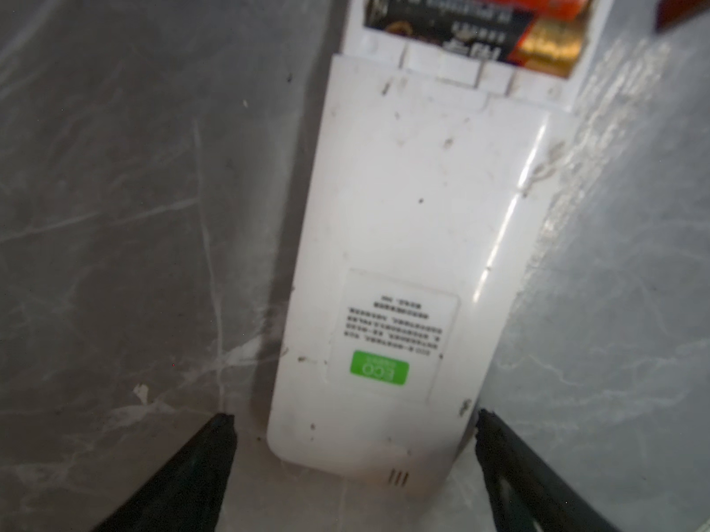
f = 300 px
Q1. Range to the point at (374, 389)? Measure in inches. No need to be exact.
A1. 3 inches from the camera.

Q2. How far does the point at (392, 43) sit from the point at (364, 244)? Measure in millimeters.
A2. Somewhere around 42 millimeters.

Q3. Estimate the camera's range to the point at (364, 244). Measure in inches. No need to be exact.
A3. Looks like 3 inches.

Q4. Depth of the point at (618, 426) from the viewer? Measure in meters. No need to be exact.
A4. The depth is 0.10 meters.

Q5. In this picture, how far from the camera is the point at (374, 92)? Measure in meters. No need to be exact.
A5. 0.06 meters.

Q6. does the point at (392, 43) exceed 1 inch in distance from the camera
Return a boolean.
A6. True

